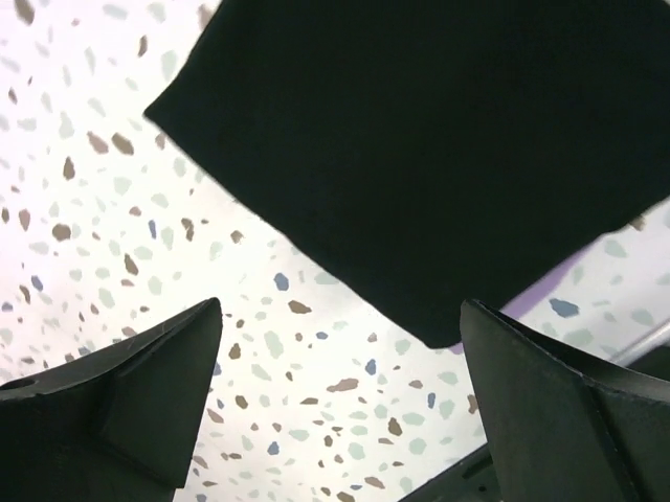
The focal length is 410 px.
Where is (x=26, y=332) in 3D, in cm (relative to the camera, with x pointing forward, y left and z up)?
(42.1, 32.8, -7.7)

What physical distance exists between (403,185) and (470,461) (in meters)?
0.256

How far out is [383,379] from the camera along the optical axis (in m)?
0.349

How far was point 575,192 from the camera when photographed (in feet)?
0.800

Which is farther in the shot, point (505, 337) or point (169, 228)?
point (169, 228)

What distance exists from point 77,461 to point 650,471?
9.1 centimetres

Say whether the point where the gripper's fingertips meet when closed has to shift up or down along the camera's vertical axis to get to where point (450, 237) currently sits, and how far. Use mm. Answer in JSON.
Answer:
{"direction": "up", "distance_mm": 31}

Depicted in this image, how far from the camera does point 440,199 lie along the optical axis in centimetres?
26.1

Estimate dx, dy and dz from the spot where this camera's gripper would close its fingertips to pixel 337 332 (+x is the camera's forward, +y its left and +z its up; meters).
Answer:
(0.192, 0.003, -0.044)

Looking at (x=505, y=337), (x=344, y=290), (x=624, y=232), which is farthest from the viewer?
(x=344, y=290)

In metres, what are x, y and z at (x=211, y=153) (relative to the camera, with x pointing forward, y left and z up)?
(0.285, 0.091, 0.073)

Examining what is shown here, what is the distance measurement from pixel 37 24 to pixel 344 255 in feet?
0.924

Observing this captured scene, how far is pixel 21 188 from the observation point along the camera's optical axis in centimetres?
35.5

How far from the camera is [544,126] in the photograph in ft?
0.767

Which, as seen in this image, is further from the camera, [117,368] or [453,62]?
[453,62]

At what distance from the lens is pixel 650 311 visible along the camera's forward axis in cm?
28.1

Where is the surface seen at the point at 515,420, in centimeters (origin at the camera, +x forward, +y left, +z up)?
(10.1, -4.2, -4.0)

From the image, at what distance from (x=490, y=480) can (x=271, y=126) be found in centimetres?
34.1

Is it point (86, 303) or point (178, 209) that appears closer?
point (178, 209)

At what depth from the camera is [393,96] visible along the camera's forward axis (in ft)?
0.804

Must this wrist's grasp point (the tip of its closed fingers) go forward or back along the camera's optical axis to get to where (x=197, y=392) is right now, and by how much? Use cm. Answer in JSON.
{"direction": "back", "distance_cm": 2.6}

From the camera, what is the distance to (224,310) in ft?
1.173

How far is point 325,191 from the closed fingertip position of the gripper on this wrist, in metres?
0.138

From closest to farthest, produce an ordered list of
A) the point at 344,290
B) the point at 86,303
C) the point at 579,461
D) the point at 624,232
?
1. the point at 579,461
2. the point at 624,232
3. the point at 344,290
4. the point at 86,303

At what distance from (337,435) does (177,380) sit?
1.011 feet

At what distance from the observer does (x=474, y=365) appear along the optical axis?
0.431 feet

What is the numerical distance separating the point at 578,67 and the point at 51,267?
1.462ft
